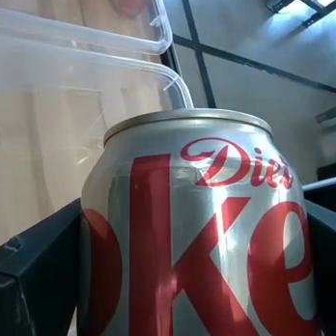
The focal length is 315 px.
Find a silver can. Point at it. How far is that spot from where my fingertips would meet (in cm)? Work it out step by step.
Where the fingertips would meet: pixel (195, 215), depth ≈ 10.9 cm
Silver can: pixel (197, 234), depth ≈ 7.1 cm
Ahead = object depth − fingertip depth = 7.1 − 10.9 = -3.8 cm
Right of the fingertips ≈ -0.3 cm
Down from the fingertips ≈ -0.2 cm
Distance = √(ahead² + right² + down²) = √((-3.8)² + (-0.3)² + (-0.2)²) = 3.8 cm
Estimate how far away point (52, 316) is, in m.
0.07
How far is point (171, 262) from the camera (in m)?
0.07
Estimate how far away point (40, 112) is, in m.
0.40
